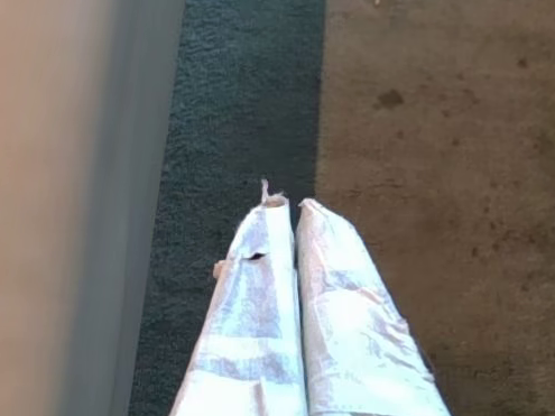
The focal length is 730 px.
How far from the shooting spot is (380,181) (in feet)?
2.295

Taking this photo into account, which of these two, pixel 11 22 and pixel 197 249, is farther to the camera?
pixel 197 249

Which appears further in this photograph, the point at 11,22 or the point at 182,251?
the point at 182,251

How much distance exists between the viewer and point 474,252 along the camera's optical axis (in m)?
0.683

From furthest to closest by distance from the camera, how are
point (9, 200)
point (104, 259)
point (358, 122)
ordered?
point (358, 122)
point (104, 259)
point (9, 200)

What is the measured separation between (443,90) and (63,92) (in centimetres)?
54.0

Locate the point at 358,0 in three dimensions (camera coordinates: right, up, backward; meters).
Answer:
(0.080, 0.208, -0.760)

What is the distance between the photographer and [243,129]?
2.325 ft

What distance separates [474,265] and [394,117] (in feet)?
0.530

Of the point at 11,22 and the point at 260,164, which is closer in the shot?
the point at 11,22

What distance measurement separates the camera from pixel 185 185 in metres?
0.687

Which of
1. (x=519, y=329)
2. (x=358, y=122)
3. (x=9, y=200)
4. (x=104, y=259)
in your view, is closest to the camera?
(x=9, y=200)

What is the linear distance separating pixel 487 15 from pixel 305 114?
0.705 ft

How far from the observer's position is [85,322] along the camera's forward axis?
0.251 m

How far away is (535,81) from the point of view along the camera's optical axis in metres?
0.741

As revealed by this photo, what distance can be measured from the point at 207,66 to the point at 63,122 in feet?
1.606

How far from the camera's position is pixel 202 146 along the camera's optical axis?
701mm

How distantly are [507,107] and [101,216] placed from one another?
21.85 inches

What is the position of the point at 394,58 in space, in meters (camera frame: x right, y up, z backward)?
(0.113, 0.145, -0.741)

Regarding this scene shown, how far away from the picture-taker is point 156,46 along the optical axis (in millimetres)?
353

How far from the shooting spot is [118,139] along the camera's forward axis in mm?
283

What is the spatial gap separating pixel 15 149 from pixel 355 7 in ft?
1.877

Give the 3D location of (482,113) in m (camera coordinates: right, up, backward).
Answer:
(0.197, 0.089, -0.728)
